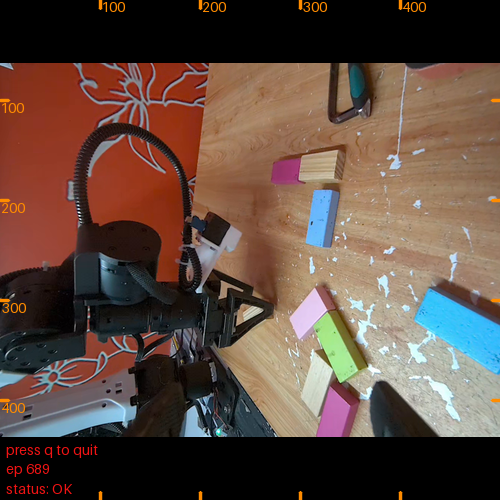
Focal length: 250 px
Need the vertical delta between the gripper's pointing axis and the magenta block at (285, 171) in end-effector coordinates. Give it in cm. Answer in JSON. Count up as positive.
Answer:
{"up_cm": 2.7}
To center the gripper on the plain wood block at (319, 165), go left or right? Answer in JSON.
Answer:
{"estimate": "right"}
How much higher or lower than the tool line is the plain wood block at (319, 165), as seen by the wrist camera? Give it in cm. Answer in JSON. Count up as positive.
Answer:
{"up_cm": 4.1}
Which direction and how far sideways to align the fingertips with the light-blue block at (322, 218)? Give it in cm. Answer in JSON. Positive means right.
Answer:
{"right_cm": 4.8}
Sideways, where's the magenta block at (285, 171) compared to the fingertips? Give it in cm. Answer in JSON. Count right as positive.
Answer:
{"right_cm": 0.7}
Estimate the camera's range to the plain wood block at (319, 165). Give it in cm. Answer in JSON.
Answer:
{"estimate_cm": 29.6}
